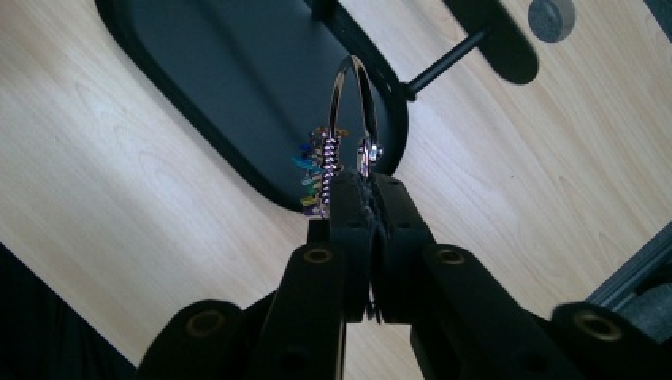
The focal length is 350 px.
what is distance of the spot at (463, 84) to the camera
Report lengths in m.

about 0.325 m

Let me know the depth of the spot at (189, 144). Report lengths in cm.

about 30.4 cm

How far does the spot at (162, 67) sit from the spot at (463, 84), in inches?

about 10.7 in

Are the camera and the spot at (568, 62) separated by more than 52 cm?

no

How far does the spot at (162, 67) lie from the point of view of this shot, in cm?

about 29.3 cm

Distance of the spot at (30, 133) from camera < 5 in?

no

